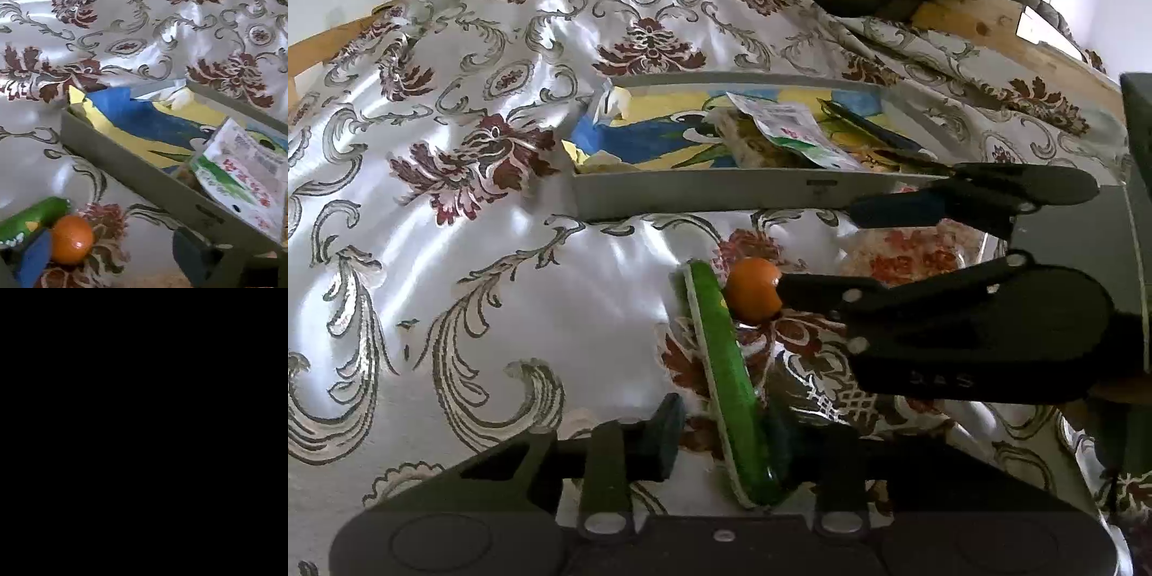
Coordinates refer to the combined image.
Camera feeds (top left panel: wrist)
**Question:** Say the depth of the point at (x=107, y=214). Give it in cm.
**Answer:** The camera is 21.2 centimeters from the point at (x=107, y=214).

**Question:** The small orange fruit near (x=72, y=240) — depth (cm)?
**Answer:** Looks like 17.8 centimeters.

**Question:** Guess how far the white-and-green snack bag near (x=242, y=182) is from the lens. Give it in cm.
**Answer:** Around 23.3 centimeters.

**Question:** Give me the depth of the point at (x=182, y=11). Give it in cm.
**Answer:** Roughly 56.8 centimeters.

